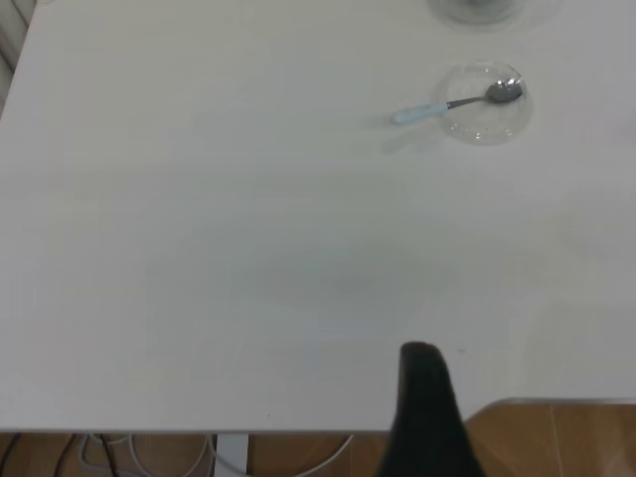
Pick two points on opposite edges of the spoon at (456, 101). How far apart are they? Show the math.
Actual size ≈ 12.1 cm
Edges: (392, 115), (520, 88)
Size in pixels = √((520 − 392)² + (115 − 88)²) = 131 px
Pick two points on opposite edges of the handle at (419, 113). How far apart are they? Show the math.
Actual size ≈ 5.3 cm
Edges: (391, 119), (447, 109)
Size in pixels = √((447 − 391)² + (119 − 109)²) = 57 px
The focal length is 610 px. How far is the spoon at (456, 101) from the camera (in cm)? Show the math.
Distance = focal length × actual size / size in pixels = 610 × 12.1 / 131 = 56.3 cm
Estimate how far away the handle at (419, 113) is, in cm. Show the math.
Distance = focal length × actual size / size in pixels = 610 × 5.3 / 57 = 56.7 cm
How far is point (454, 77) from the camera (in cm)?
58.3
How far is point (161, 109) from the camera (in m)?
0.58
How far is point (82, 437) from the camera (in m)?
1.28
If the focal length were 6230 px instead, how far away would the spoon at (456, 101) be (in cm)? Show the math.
Distance = focal length × actual size / size in pixels = 6230 × 12.1 / 131 = 575.4 cm
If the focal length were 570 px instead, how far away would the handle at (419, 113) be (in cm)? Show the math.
Distance = focal length × actual size / size in pixels = 570 × 5.3 / 57 = 53.0 cm
